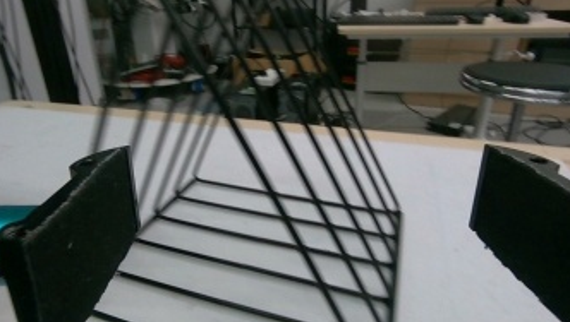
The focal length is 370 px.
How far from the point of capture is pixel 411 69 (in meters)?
1.79

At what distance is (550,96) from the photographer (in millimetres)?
908

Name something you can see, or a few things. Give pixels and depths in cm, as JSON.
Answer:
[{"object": "rack", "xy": [270, 190], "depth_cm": 14.6}]

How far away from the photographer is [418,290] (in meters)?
0.24

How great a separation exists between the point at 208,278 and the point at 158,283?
0.104 ft

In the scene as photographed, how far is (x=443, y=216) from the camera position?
30.7cm

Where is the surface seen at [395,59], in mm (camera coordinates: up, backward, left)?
(702, -2571, -754)

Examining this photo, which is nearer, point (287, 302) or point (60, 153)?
point (287, 302)

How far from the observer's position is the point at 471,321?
0.712ft

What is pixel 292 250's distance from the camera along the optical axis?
0.27 metres

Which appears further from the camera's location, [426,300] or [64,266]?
[426,300]

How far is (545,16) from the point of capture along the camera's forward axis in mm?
1415

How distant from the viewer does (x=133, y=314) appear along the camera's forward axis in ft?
0.72

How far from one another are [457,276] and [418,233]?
4.5cm

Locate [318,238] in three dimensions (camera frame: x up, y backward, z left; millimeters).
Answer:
(-58, -283, -24)

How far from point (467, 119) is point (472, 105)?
329 millimetres

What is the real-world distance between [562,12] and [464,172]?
90.67 inches
